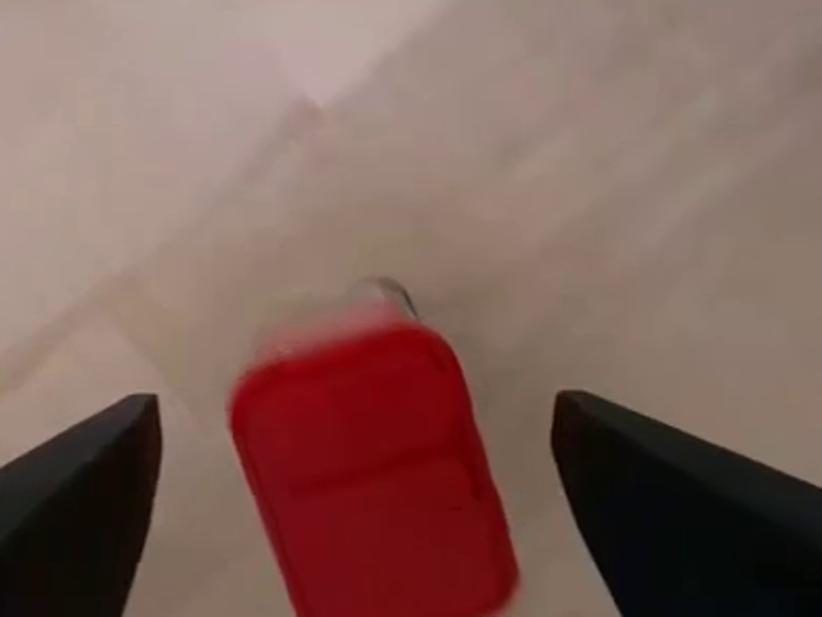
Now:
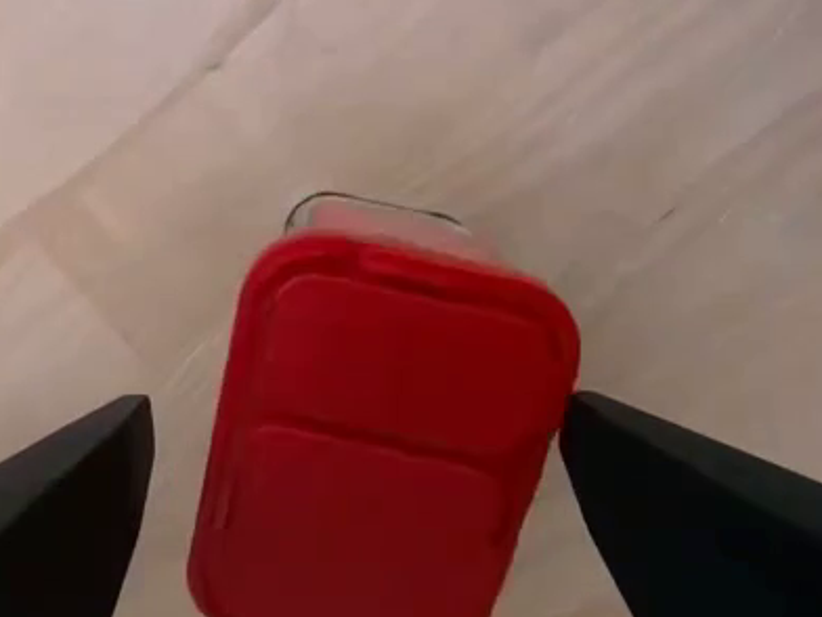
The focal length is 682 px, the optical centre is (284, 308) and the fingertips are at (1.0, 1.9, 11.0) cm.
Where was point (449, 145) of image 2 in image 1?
[442, 232]
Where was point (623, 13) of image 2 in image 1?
[573, 134]
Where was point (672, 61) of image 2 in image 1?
[612, 169]
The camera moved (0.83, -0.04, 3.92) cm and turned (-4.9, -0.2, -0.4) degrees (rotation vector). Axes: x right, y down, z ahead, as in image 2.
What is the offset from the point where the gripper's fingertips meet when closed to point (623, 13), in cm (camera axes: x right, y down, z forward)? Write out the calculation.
Same point in image 1: (573, 134)
Lens distortion: small
Corrected for the turn = (573, 134) rotated by (4.9, 0.2, 0.4) degrees = (585, 72)
Disparity in y = 72 − 13 = 59 px
Pixels from centre = 72 − 308 = -236 px
Depth = (focal length × move down − pixels from centre × move ahead) / disparity = (682 × (-0.04) − (-236) × 3.92) / 59 = (-27.28 − (-925.12)) / 59 = 897.84 / 59 = 15.2 cm
Right of the camera = (x − centre x) × depth / focal length = (623 − 284) × 15.2 / 682 = 7.6 cm
Down from the camera = (y − centre y) × depth / focal length = (13 − 308) × 15.2 / 682 = -6.6 cm
Offset = (right, down, depth) − fingertips = (7.6, -6.6, 15.2) − (1.0, 1.9, 11.0) = (6.6, -8.5, 4.2) cm
Would closing now pinch that exact spot? no
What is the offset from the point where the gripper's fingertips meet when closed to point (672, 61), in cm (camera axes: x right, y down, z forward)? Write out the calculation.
Same point in image 1: (612, 169)
Lens distortion: small
Corrected for the turn = (612, 169) rotated by (4.9, 0.2, 0.4) degrees = (623, 109)
Disparity in x = 623 − 672 = -49 px
Pixels from centre = 623 − 284 = 339 px
Depth = (focal length × move right − pixels from centre × move ahead) / disparity = (682 × 0.83 − 339 × 3.92) / (-49) = (566.06 − 1328.88) / (-49) = -762.82 / (-49) = 15.6 cm
Right of the camera = (x − centre x) × depth / focal length = (672 − 284) × 15.6 / 682 = 8.9 cm
Down from the camera = (y − centre y) × depth / focal length = (61 − 308) × 15.6 / 682 = -5.6 cm
Offset = (right, down, depth) − fingertips = (8.9, -5.6, 15.6) − (1.0, 1.9, 11.0) = (7.9, -7.5, 4.6) cm
Would closing now pinch that exact spot? no
